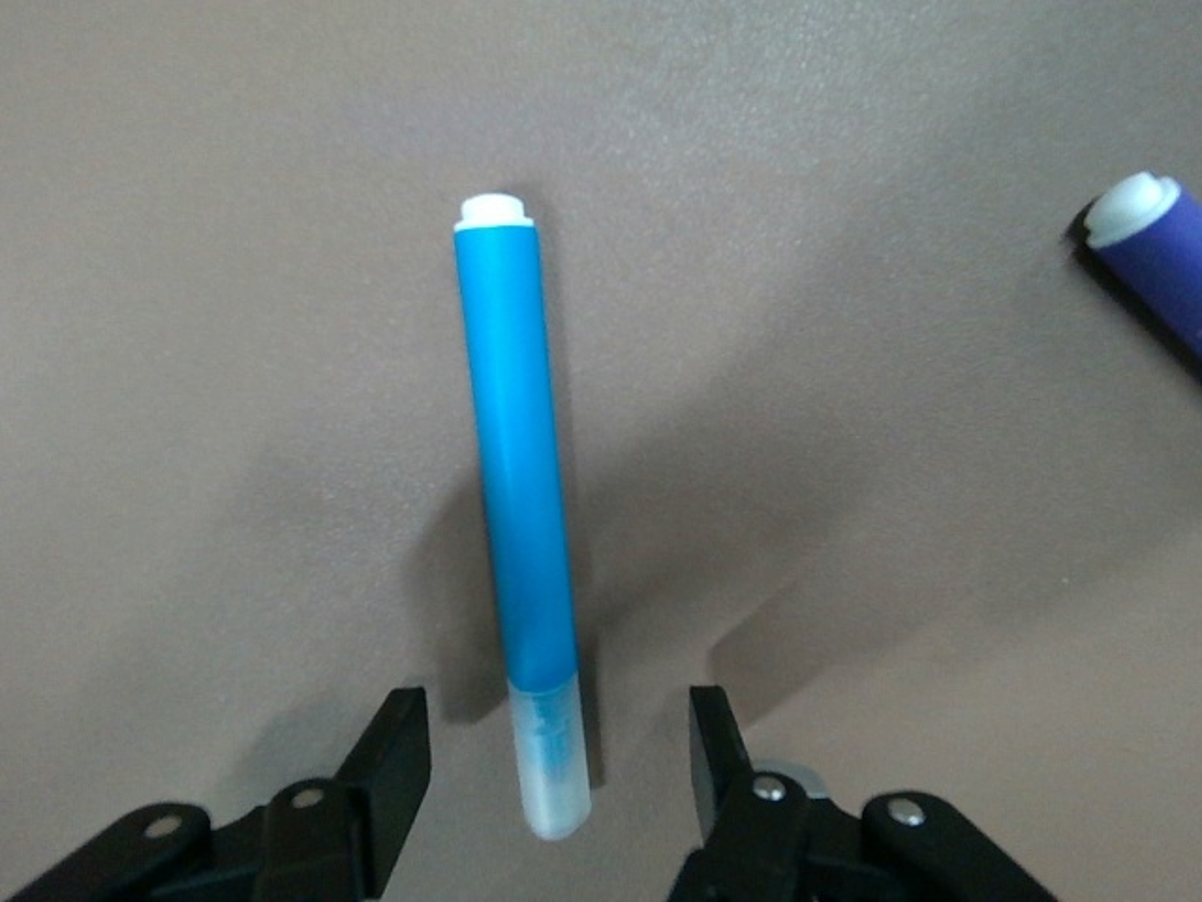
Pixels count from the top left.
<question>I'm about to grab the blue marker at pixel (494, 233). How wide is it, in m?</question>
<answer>0.015 m</answer>
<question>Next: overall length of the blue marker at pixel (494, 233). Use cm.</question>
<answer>13.5 cm</answer>
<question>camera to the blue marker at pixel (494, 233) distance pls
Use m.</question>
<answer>0.127 m</answer>
